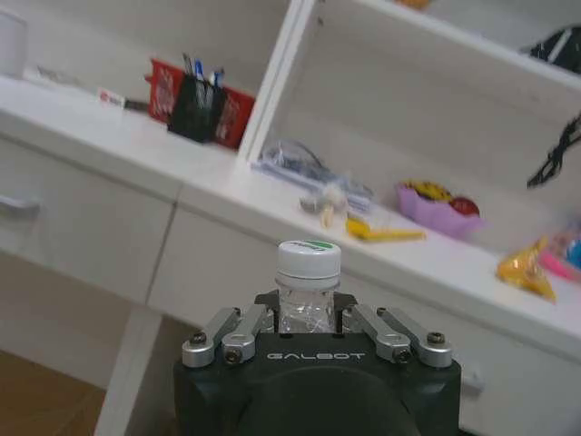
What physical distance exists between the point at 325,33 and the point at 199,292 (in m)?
0.687

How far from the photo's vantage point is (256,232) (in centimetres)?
37.2

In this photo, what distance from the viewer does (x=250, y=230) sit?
373mm

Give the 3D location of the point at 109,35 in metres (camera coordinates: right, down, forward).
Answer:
(-0.441, -0.462, 0.882)

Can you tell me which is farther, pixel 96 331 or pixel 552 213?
pixel 96 331

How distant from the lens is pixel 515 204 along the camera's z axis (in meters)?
0.863

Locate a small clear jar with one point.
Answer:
[309,267]

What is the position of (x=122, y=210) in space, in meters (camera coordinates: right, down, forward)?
(-0.173, -0.011, 0.375)

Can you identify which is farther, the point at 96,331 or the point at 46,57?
the point at 96,331

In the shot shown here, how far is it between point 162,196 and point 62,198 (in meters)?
0.113

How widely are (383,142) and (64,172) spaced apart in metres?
0.692

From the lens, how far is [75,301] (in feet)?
3.353

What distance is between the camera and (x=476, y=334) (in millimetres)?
380

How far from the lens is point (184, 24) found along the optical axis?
860 mm

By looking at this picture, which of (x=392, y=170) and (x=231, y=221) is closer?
(x=231, y=221)

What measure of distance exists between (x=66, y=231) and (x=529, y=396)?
0.542 meters

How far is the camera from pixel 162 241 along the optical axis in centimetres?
38.0

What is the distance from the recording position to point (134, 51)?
886 millimetres
